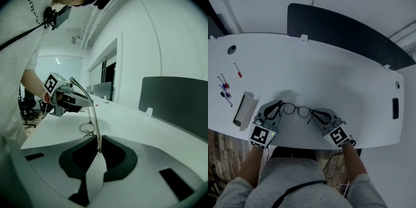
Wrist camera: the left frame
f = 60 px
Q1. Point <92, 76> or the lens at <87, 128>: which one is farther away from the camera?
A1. point <92, 76>

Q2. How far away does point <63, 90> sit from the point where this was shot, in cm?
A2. 19.1 centimetres

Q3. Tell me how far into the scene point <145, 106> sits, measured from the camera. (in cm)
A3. 38.6 centimetres

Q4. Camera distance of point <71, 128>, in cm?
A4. 19.0 centimetres

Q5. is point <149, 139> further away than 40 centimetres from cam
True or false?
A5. false

